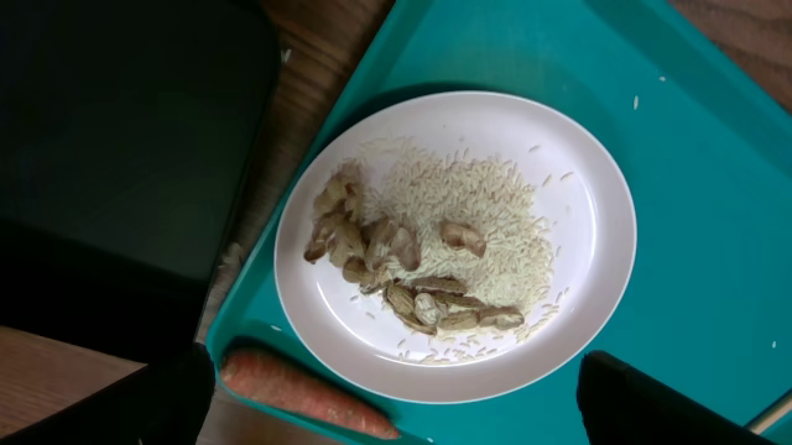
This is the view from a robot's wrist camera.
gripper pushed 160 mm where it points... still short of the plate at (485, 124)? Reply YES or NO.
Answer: NO
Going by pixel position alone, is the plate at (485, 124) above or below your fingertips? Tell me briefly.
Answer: The plate at (485, 124) appears above the fingertips in the picture.
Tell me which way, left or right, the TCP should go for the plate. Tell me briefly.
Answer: Right, I think.
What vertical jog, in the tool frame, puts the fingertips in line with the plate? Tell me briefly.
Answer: A correction of 31 mm up.
